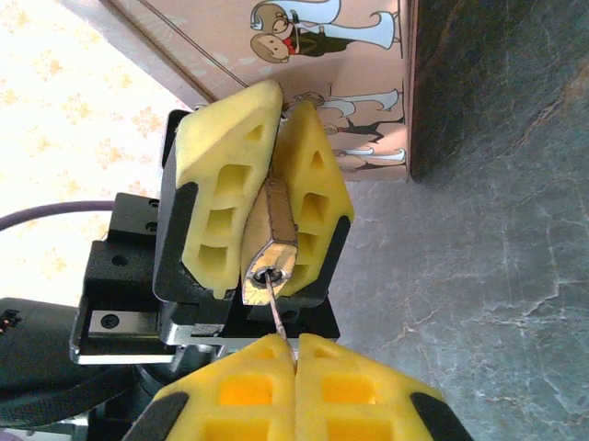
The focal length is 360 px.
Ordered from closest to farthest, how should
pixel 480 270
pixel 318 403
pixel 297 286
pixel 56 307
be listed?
pixel 318 403
pixel 297 286
pixel 480 270
pixel 56 307

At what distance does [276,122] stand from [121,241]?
85 millimetres

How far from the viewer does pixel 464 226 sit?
17.8 centimetres

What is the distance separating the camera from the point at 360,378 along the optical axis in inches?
2.80

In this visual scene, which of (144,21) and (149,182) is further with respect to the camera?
(149,182)

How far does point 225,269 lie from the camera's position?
4.49 inches

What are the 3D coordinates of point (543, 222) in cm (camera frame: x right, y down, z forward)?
(9.3, 0.2, 13.5)

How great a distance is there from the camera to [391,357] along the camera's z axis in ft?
0.755

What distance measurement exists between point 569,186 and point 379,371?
4.16 inches

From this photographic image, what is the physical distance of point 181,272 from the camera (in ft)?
0.360

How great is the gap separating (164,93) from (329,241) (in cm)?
67.3

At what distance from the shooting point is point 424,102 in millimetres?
231

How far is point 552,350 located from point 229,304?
4.45 inches

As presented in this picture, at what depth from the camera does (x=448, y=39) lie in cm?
21.3

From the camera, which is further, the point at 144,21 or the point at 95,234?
the point at 95,234

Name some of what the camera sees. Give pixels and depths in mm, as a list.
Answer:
- keyhole [271,272]: 104 mm

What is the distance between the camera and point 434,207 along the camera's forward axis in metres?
0.206

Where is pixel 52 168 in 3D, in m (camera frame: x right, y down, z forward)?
(-0.445, -0.089, 0.646)
